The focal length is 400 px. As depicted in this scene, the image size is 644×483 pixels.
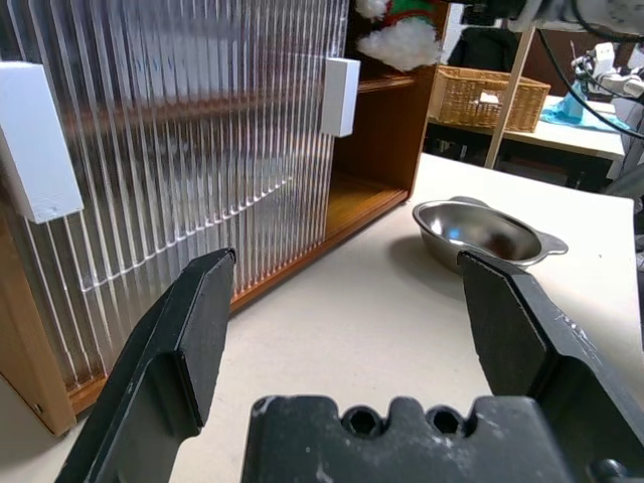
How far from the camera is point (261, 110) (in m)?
0.27

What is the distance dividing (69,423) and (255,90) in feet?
0.76

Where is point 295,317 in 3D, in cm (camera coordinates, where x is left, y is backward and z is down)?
(2.1, -32.3, 6.1)

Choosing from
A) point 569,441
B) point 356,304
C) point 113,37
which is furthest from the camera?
point 356,304

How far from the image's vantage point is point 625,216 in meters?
0.60

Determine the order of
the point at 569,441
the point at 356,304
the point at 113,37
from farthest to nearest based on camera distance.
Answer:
the point at 356,304 > the point at 113,37 > the point at 569,441

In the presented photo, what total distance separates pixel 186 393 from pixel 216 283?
0.03m

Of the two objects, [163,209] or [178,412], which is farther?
[163,209]

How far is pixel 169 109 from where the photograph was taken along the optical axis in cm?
21.5

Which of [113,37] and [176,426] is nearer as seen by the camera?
[176,426]

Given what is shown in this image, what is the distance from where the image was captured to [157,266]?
23.9 cm

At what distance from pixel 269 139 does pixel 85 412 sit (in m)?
0.21

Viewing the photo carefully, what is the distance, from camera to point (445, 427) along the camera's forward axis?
0.205 feet

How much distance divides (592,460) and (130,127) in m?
0.22

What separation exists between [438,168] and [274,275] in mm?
539

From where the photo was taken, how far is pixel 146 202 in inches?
8.68

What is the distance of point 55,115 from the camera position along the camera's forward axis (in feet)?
0.51

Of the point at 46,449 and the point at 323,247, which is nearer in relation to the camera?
the point at 46,449

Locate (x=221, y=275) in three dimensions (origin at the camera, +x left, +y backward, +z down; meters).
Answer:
(0.025, -0.098, 0.008)

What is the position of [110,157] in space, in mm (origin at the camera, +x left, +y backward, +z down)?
(106, -198, -43)

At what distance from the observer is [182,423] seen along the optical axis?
0.247ft

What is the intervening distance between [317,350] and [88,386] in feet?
0.48

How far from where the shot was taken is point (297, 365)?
276 mm
